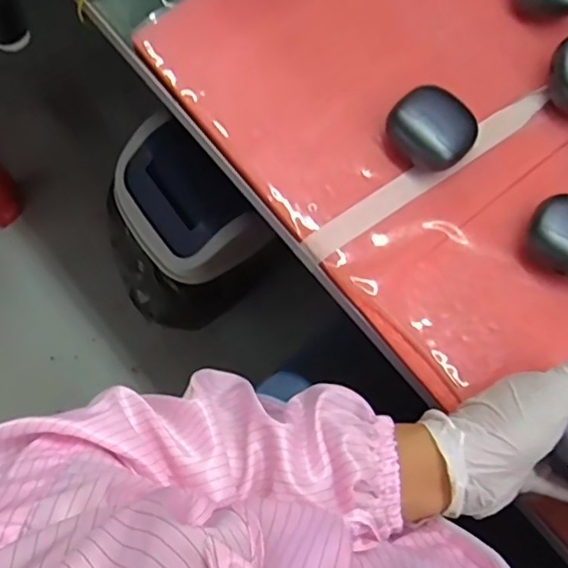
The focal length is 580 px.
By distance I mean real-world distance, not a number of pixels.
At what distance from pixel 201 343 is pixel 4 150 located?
0.615 meters

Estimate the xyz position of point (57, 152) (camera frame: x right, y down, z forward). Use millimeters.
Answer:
(-493, -280, 1243)

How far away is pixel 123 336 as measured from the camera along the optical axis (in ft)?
3.741

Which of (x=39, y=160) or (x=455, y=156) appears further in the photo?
(x=39, y=160)

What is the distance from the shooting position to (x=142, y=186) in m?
0.847

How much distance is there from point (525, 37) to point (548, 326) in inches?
8.39

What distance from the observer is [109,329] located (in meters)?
1.138

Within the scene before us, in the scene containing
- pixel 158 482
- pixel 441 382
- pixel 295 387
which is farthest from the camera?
pixel 295 387

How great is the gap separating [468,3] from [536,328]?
10.03 inches

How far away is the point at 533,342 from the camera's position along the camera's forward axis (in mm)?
399

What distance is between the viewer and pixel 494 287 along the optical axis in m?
0.405

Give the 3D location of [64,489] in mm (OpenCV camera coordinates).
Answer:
(-82, 77, 203)

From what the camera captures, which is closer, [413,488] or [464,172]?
[413,488]

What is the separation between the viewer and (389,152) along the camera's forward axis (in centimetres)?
42.9

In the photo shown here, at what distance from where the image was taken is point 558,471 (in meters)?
0.348

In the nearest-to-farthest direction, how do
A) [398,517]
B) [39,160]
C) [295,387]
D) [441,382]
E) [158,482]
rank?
1. [158,482]
2. [398,517]
3. [441,382]
4. [295,387]
5. [39,160]

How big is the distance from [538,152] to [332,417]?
0.808ft

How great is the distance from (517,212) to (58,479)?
1.110 ft

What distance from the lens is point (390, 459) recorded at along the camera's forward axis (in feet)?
1.004

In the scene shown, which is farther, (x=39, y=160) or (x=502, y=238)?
(x=39, y=160)

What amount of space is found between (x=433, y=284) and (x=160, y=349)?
818mm

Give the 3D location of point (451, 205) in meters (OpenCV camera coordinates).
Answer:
(0.111, -0.051, 0.418)

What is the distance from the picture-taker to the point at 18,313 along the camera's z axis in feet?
3.754
